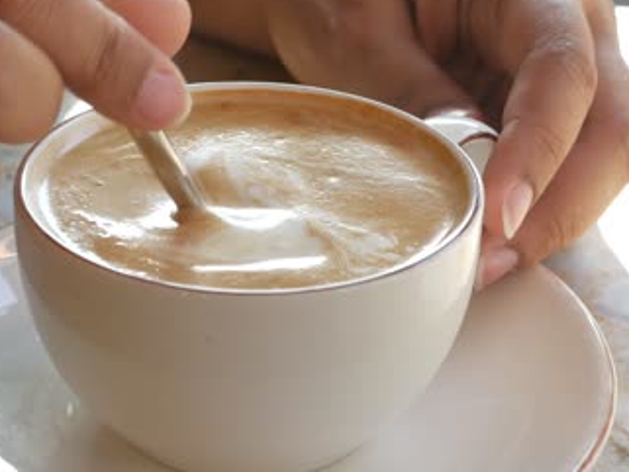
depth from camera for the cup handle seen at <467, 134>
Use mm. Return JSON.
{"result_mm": 397}
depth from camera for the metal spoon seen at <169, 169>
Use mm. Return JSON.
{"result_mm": 353}
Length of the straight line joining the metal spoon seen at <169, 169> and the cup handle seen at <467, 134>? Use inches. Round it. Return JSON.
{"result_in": 3}
